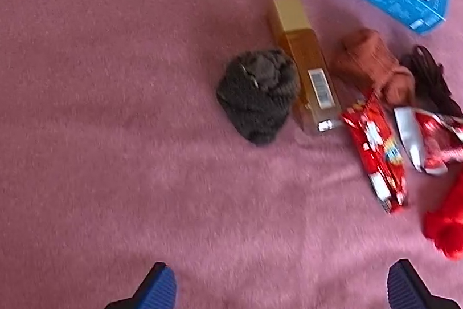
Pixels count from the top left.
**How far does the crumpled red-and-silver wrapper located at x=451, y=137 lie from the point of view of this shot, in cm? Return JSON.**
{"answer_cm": 27.1}

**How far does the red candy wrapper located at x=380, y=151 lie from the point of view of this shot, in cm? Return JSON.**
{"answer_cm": 27.4}

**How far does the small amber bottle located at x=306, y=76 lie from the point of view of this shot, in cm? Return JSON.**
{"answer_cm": 26.4}

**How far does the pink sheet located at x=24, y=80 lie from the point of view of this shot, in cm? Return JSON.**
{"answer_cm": 22.4}

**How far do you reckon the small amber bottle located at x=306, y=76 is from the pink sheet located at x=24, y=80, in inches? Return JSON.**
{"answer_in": 9.3}

